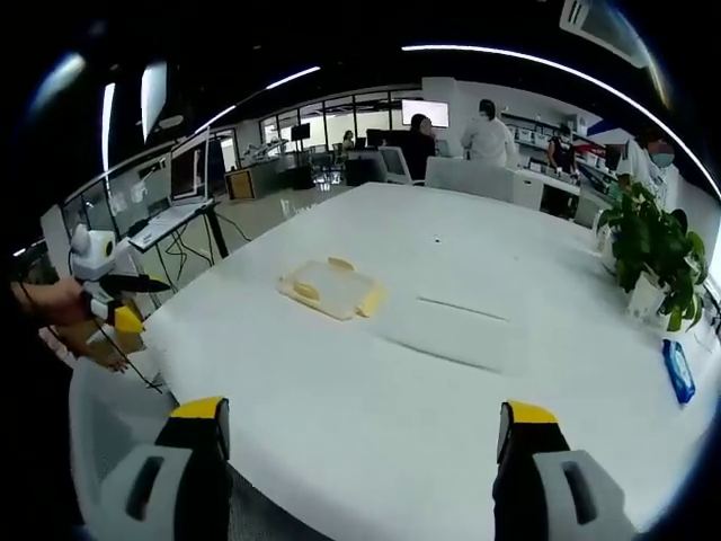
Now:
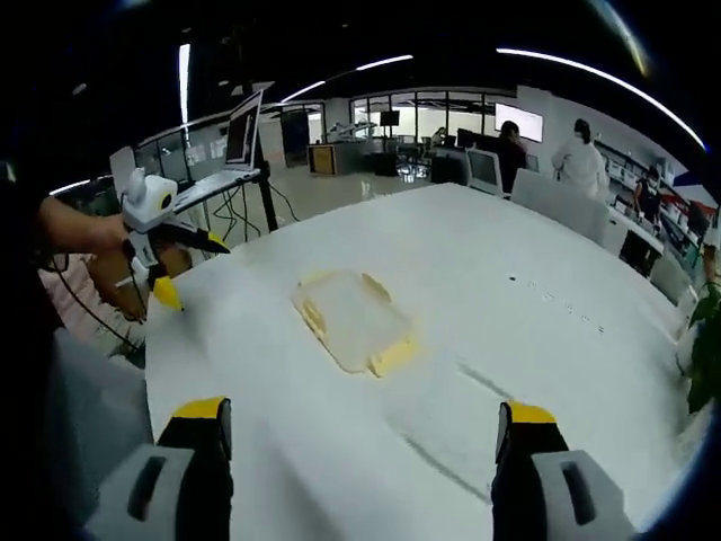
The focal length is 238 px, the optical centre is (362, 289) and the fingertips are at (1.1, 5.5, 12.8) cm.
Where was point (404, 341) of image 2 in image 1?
[375, 290]
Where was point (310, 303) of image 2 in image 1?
[301, 284]
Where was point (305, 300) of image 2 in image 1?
[296, 284]
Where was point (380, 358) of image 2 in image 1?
[363, 305]
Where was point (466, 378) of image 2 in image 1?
[427, 302]
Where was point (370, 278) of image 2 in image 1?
[335, 260]
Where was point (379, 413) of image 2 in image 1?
[373, 335]
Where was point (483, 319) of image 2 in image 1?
[426, 268]
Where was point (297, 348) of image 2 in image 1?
[296, 319]
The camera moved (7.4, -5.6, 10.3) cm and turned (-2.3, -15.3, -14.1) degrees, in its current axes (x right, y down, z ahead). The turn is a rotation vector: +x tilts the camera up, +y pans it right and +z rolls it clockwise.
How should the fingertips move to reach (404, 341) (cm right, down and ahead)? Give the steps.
In image 1: (375, 290)
Lens distortion: small
Without the rotation = (375, 290) rotated by (2.3, 15.3, 14.1) degrees = (441, 292)
Shift in y = 292 - 341 = -49 px
Pixels from centre = 292 - 289 = 3 px
Depth = (focal length × move down - pixels from centre × move ahead) / shift = (238 × (-5.6) - 3 × 10.3) / (-49) = (-1332.8 - 30.9) / (-49) = -1363.7 / (-49) = 27.8 cm
Right of the camera ≈ 5.1 cm
Down from the camera ≈ 6.2 cm
Offset = (right, down, depth) - fingertips = (5.1, 6.2, 27.8) - (1.1, 5.5, 12.8) = (4.0, 0.7, 15.0) cm
Would closing now pinch that exact spot? no
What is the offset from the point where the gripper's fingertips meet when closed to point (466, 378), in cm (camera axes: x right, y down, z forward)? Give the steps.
In image 1: (427, 302)
Lens distortion: too large to triangulate
Estimated depth ≈ 23.5 cm
Right of the camera ≈ 11.7 cm
Down from the camera ≈ 9.9 cm
Offset = (right, down, depth) - fingertips = (11.7, 9.9, 23.5) - (1.1, 5.5, 12.8) = (10.6, 4.4, 10.7) cm
Would closing now pinch that exact spot? no
